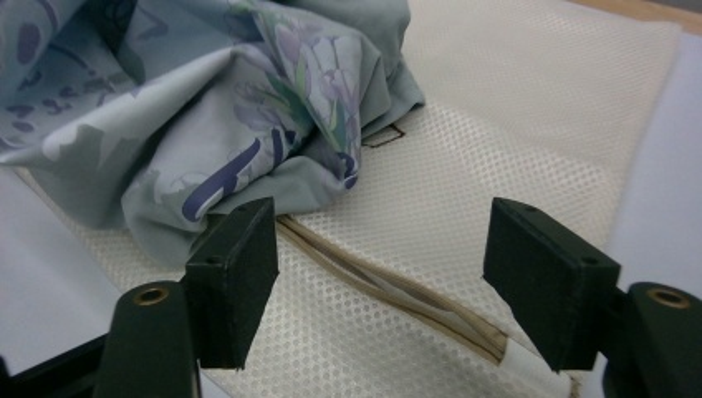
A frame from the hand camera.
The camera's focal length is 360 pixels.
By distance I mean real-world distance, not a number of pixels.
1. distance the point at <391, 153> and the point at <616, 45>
213 millimetres
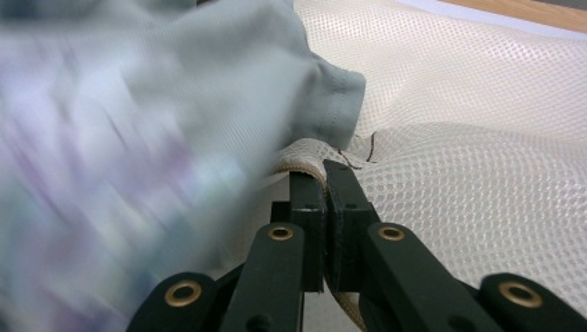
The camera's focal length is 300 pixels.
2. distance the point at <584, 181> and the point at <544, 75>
130 millimetres
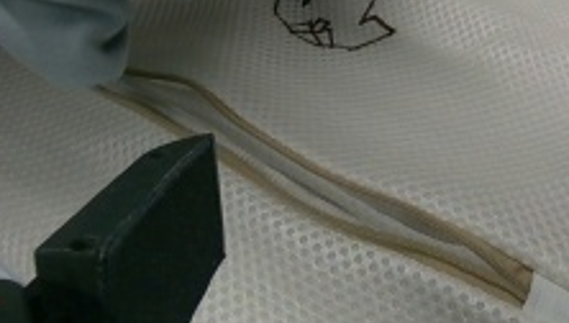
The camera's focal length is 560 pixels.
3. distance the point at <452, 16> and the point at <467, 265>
128 millimetres
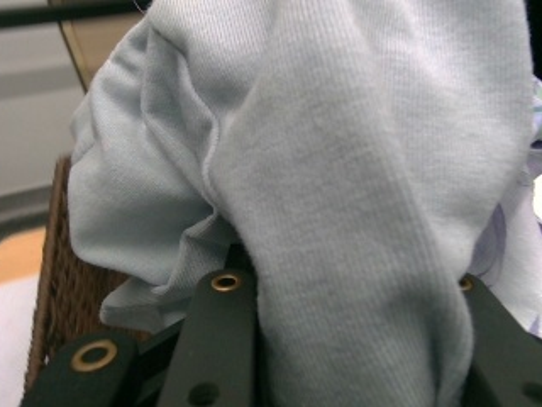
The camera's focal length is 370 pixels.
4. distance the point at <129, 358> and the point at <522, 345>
68 millimetres
